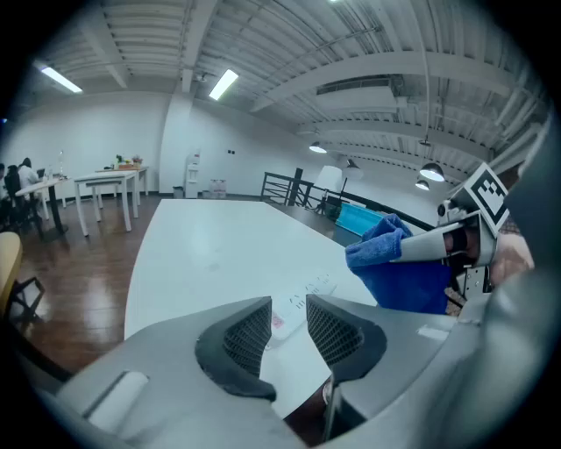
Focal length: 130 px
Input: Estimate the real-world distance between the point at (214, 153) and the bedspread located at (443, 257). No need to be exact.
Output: I don't see any bedspread in this image.
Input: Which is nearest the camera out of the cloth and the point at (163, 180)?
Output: The cloth, I think.
